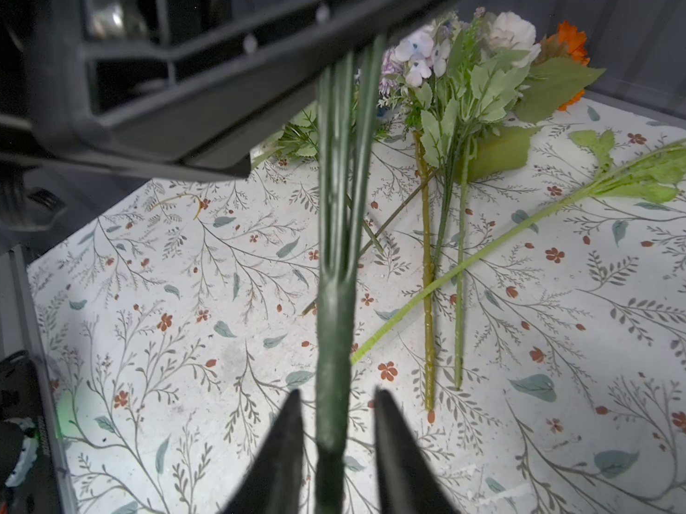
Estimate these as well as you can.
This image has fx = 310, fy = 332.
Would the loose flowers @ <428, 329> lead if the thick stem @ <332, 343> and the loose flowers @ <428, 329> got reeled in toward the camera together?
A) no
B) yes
A
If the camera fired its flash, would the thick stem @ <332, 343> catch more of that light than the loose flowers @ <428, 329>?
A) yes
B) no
A
